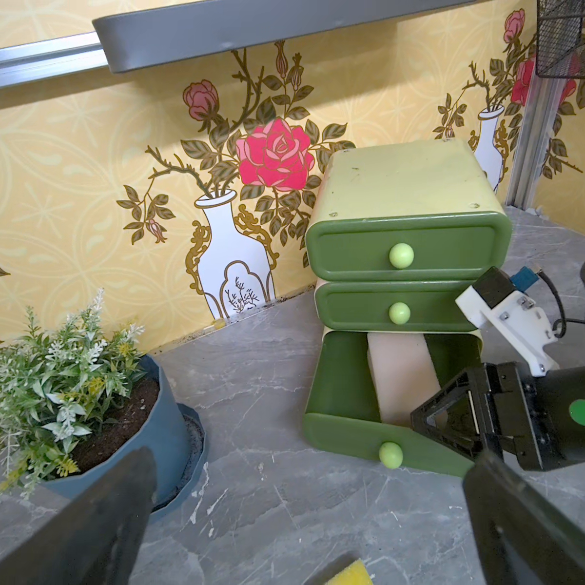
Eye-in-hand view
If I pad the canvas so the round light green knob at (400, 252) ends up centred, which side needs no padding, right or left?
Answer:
left
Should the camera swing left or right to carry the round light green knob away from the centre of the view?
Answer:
left
